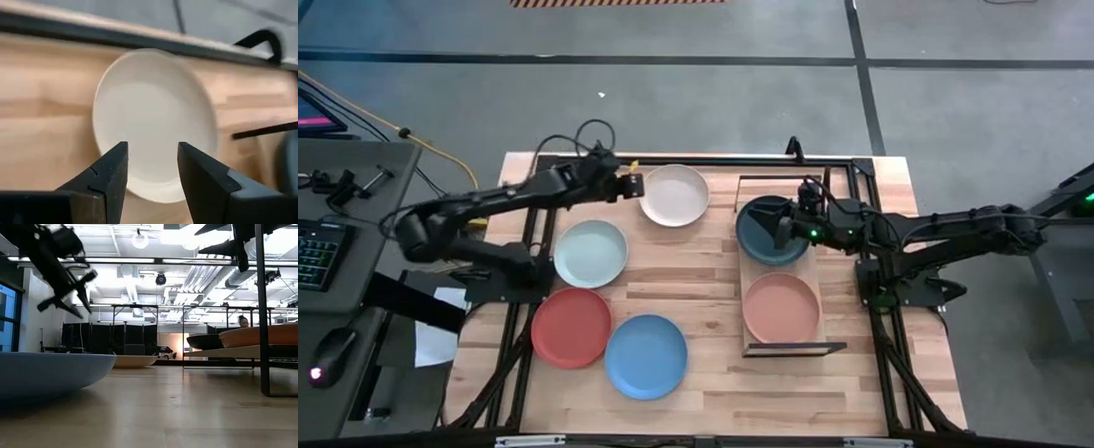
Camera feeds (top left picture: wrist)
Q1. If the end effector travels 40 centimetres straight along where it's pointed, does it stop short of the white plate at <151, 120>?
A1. nope

